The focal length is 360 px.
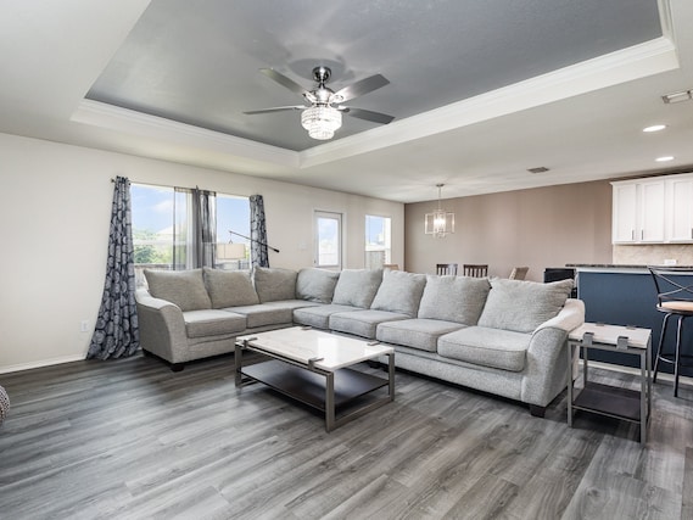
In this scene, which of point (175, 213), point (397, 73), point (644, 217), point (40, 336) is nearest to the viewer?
point (397, 73)

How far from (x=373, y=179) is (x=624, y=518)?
507 cm

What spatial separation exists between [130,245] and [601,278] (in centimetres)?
530

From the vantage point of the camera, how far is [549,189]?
22.8ft

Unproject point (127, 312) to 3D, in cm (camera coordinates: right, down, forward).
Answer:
(-263, 63, 424)

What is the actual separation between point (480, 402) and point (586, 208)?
5.15m

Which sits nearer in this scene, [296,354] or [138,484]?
[138,484]

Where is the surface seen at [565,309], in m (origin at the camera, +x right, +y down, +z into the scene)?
(1.87, 0.43, 3.20)

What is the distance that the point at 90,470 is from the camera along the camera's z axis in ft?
6.42

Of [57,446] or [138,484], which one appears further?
[57,446]

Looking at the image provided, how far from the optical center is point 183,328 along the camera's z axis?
11.9 feet

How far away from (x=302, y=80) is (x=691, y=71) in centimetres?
275

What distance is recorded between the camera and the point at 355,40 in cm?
251

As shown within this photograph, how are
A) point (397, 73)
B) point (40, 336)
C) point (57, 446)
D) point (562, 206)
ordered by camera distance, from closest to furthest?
point (57, 446)
point (397, 73)
point (40, 336)
point (562, 206)

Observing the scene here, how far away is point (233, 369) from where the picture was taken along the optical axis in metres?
3.70

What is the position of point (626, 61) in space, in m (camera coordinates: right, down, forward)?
(1.99, -1.41, 2.68)

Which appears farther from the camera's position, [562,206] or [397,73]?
[562,206]

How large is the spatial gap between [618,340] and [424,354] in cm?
147

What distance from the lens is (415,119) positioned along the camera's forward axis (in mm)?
3877

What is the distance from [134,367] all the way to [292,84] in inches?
128

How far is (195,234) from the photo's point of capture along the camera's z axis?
491 cm

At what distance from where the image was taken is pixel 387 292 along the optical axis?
4432 mm

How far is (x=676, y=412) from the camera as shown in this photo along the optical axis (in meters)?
2.83
